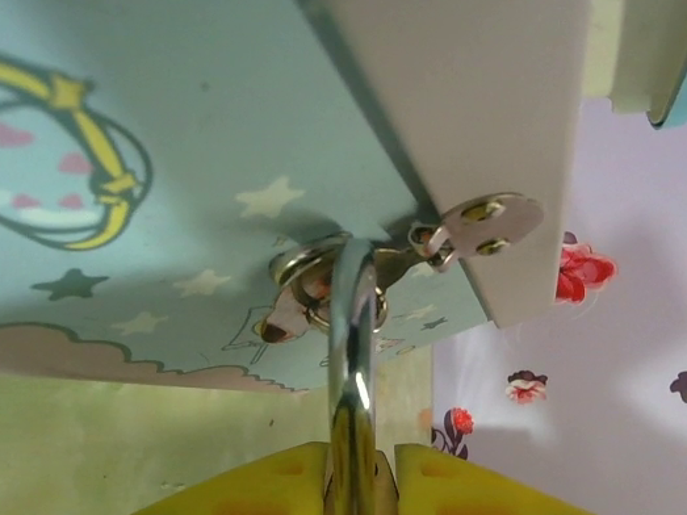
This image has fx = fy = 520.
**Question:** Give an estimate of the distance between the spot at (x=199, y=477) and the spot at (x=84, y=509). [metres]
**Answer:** 0.047 metres

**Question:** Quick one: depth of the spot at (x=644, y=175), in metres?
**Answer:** 0.585 metres

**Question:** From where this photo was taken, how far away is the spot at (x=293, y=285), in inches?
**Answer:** 3.2 inches

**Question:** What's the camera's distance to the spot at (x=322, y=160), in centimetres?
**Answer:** 6.2 centimetres

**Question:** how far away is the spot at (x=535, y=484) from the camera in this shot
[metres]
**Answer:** 0.549 metres

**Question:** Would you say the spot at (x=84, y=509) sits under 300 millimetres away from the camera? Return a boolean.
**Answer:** True

